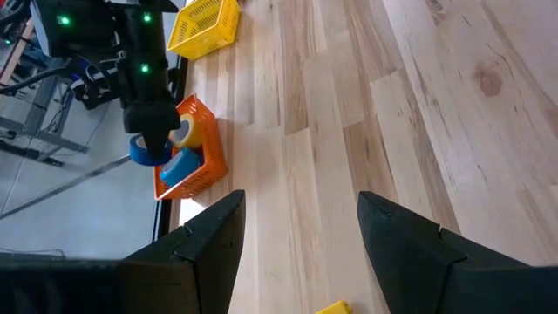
distance from camera to the point at (260, 204)? Give it in cm. Digits only.
38.0
Can you tell me whether the point at (207, 278) or the point at (254, 143) is closer to the camera?
point at (207, 278)
I'd like the distance from the camera to the point at (80, 186). Give it in cm. Digits only.
278.6
The point at (272, 225) is how far from the camera? Give it in cm. Digits only.
35.8
Tell me whether the point at (132, 230) is closer to the camera than the point at (317, 219). (yes/no)
No
